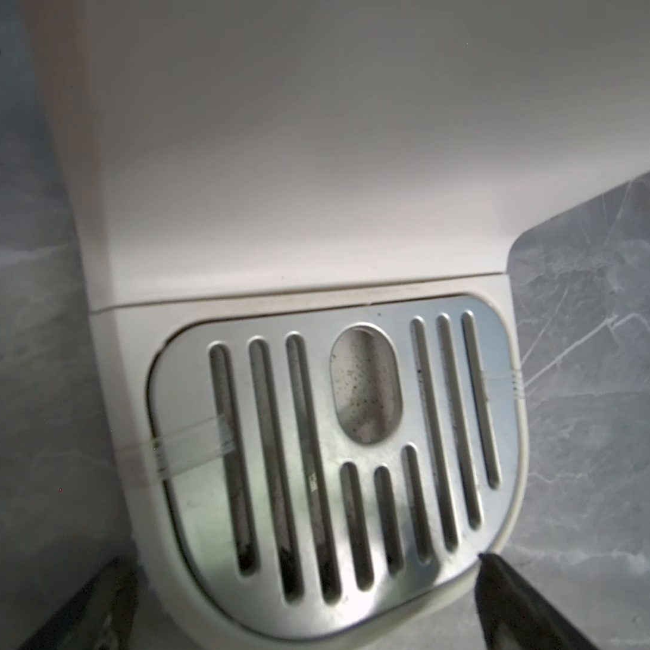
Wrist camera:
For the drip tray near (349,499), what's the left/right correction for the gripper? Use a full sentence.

In the left-right direction, the drip tray near (349,499) is displaced from the claw by 1.0 cm to the right.

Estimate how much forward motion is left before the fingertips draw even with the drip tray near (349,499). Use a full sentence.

Measured along the approach axis, the fingertips are short of the drip tray near (349,499) by 0.9 cm.

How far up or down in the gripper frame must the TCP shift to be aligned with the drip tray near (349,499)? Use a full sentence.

The vertical component of the drip tray near (349,499)'s offset from the gripper axis, in the wrist image, is 1.4 cm up.

